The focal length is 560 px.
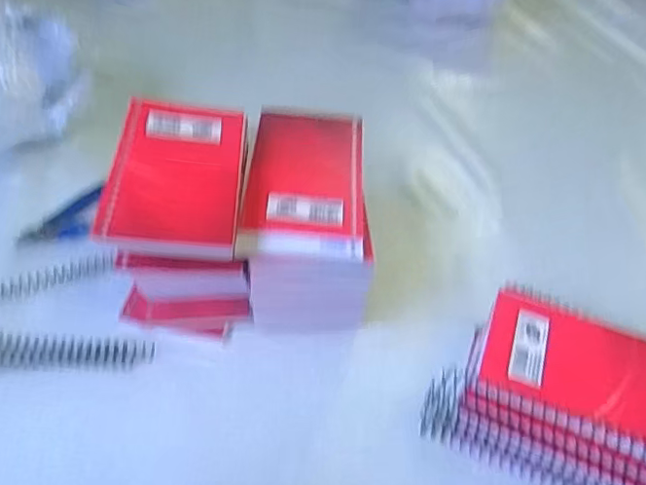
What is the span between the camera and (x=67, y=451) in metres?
0.340

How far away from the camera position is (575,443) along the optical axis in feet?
1.061

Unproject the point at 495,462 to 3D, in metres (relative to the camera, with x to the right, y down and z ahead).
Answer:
(0.109, 0.139, 0.361)

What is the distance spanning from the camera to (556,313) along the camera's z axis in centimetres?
37.7

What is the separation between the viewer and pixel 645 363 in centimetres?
35.0

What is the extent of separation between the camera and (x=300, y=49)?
77.5 cm

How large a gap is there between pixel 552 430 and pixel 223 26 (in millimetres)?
678

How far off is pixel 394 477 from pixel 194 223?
0.661 feet

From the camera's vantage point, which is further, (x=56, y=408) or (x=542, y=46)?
(x=542, y=46)

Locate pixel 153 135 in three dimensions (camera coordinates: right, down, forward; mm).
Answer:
(-115, -72, 370)

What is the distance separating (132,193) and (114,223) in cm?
2.4

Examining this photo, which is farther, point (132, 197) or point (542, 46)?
point (542, 46)

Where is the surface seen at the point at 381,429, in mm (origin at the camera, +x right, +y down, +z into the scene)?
(39, 124, 374)

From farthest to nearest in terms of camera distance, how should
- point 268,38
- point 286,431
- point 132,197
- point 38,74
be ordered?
point 268,38, point 38,74, point 286,431, point 132,197

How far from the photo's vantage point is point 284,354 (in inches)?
16.08

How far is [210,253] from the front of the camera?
333 millimetres

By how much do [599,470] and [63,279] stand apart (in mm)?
389

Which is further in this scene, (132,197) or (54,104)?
(54,104)

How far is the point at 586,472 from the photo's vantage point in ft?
1.078

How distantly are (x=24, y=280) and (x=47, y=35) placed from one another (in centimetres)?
23.5

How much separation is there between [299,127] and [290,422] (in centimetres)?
21.6

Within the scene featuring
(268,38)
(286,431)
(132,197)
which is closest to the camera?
(132,197)

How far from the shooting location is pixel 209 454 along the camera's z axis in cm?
35.6
